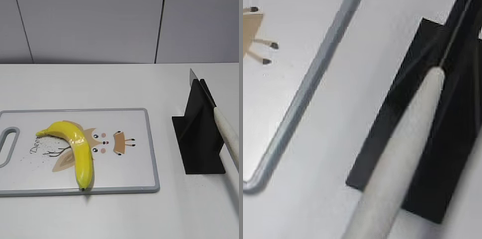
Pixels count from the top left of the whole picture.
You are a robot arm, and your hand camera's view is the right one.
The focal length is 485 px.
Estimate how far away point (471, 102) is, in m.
0.320
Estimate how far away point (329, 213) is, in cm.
36.0
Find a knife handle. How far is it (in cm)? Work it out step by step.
Position in the image: (383, 196)
Edges: (367, 183), (404, 198)
Apparent size = sqrt((404 - 367)^2 + (198 - 183)^2) = 40 px
True size ≈ 1.8 cm
Distance = focal length * true size / apparent size = 485 * 1.8 / 40 = 21.8 cm
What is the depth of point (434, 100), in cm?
24.0
